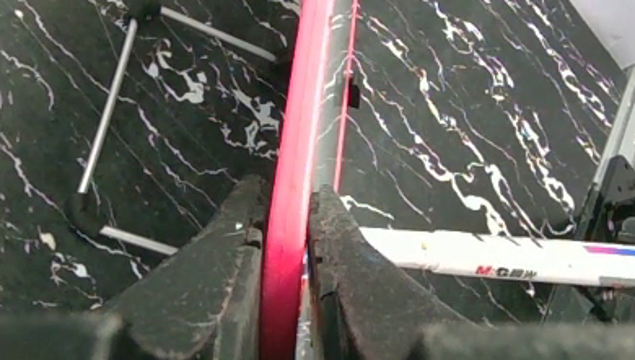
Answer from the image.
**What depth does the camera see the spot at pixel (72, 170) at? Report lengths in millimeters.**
366 mm

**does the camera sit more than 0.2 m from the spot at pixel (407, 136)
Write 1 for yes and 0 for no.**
1

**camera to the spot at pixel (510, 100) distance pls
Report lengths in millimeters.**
666 mm

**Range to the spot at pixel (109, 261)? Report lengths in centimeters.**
36.4 cm

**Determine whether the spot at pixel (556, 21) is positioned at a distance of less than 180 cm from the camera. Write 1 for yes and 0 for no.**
1

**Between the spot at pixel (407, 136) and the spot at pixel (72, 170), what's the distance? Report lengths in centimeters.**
27.3 cm

